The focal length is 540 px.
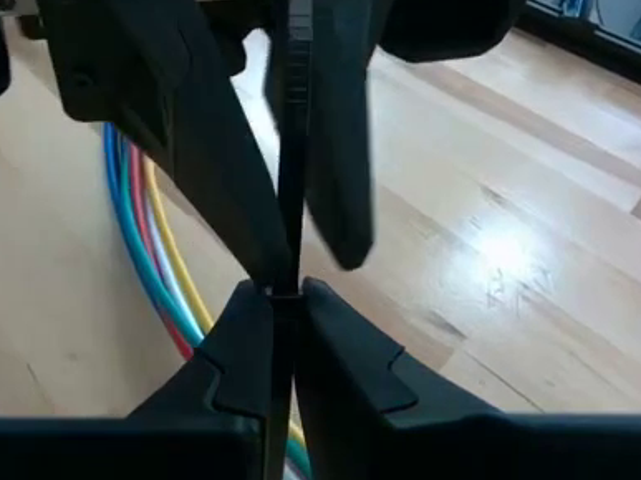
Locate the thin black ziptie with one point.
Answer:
(295, 123)

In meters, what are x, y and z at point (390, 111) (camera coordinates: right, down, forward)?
(0.040, -0.077, 0.325)

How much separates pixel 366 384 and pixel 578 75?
0.41 m

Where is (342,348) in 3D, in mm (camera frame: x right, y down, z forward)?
(3, 15, 76)

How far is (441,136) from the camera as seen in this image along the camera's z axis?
0.32 m

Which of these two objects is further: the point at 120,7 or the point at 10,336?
the point at 10,336

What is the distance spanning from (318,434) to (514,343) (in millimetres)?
161

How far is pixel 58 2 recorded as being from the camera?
10.0 centimetres

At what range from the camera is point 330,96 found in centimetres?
9.8

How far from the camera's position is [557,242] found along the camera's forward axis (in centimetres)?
27.1

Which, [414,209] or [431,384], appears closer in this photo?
[431,384]

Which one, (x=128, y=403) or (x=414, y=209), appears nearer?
(x=128, y=403)

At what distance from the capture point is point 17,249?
0.686 ft

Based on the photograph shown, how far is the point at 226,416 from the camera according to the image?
57mm

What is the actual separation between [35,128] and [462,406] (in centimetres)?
26.4

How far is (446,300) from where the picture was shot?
230mm

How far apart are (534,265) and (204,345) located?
0.701ft

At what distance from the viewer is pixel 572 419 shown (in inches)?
1.56
